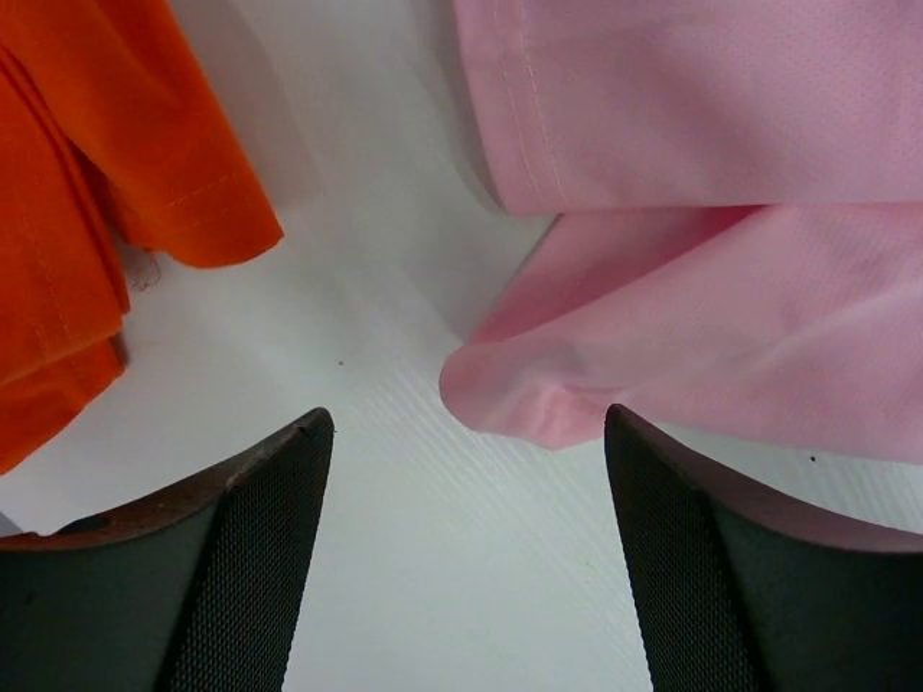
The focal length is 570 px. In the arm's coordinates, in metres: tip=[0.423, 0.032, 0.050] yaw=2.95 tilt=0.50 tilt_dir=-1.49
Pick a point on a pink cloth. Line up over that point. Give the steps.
Pink cloth: at (723, 281)
Going straight down, the gripper lands at: (476, 377)
Offset right in the picture ≈ 0.067 m
Offset up in the picture ≈ 0.031 m
Picture right, in the arm's axes = (cos(yaw), sin(yaw)) = (cos(2.95), sin(2.95)) = (-0.982, 0.190)
Picture up, in the arm's axes = (-sin(yaw), cos(yaw)) = (-0.190, -0.982)
Move = offset right × picture right + offset up × picture up = 0.067 × (-0.982, 0.190) + 0.031 × (-0.190, -0.982) = (-0.072, -0.018) m
Goal = tip + move = (0.423, 0.032) + (-0.072, -0.018) = (0.351, 0.014) m
Length of the move = √((-0.072)² + (-0.018)²) = 0.074 m
Lined up already (within 0.02 m)? 0.074 ≥ 0.02, so no
